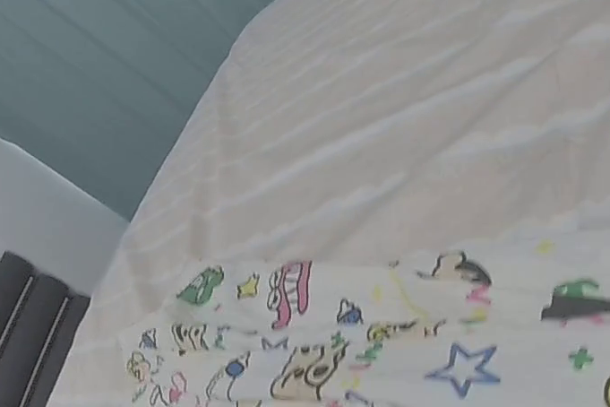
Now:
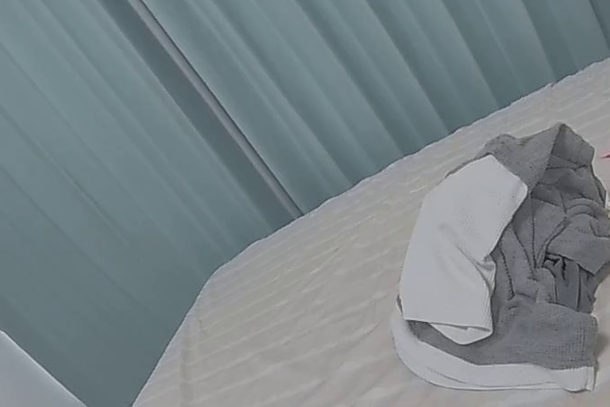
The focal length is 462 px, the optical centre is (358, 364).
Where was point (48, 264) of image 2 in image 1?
[51, 53]
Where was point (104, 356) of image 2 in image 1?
[121, 148]
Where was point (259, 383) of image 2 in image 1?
[345, 79]
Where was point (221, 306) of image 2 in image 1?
[267, 39]
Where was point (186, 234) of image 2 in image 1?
out of view
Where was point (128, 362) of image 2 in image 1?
[156, 156]
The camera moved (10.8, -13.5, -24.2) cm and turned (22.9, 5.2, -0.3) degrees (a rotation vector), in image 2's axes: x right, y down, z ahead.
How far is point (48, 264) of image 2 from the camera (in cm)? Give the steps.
Same point in image 1: (51, 53)
Lens distortion: too large to triangulate
Depth by eye ≈ 180.9 cm
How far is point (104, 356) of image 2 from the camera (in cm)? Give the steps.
Same point in image 1: (121, 148)
Lens distortion: too large to triangulate
Depth by eye ≈ 212.1 cm
